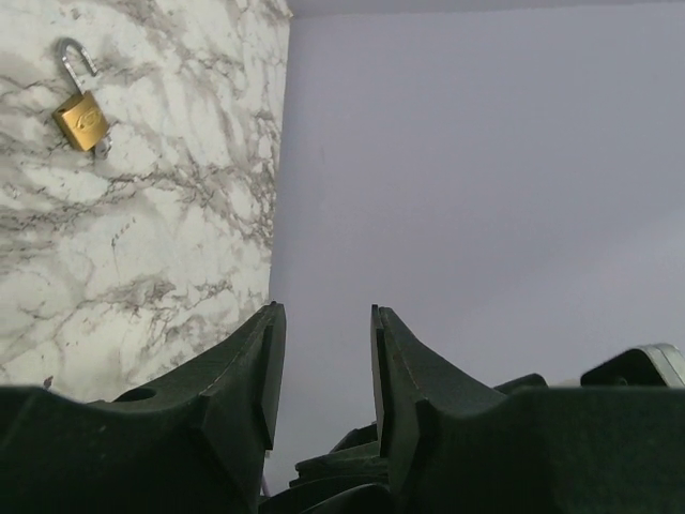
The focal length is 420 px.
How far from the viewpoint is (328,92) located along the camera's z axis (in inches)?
30.81

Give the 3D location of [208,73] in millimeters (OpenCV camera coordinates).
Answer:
(-166, -227, 501)

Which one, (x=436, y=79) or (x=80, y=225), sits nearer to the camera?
(x=80, y=225)

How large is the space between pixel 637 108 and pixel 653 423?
0.83 m

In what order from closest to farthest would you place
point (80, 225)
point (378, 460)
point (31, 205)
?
point (378, 460) → point (31, 205) → point (80, 225)

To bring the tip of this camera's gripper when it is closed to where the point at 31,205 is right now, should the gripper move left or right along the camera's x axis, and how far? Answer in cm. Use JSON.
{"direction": "left", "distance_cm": 21.1}

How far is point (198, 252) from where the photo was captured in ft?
1.67

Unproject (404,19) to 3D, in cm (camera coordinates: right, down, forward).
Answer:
(10.6, -44.4, 76.3)

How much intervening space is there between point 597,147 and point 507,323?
329mm

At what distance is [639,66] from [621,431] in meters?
0.86

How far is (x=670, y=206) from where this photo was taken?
2.169ft

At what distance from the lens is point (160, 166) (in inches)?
16.72

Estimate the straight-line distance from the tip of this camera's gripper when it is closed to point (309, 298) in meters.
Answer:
0.63

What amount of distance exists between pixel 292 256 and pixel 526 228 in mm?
412

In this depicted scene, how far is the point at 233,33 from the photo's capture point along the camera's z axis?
0.56 metres

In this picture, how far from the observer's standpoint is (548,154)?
705mm

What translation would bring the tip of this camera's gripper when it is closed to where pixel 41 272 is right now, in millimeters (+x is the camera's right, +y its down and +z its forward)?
(-213, -11, 149)

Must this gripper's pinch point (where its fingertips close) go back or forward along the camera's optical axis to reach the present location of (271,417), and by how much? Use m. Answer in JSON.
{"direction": "back", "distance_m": 0.030}

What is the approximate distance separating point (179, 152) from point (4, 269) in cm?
22.5

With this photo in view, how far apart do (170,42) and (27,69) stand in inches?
7.11

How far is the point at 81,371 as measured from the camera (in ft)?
1.12

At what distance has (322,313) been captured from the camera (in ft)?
2.51

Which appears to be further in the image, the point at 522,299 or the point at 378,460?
the point at 522,299

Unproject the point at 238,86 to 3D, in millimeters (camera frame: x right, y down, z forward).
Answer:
(-151, -246, 584)

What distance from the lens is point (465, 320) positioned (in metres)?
0.72

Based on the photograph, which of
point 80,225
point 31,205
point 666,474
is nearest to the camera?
point 666,474
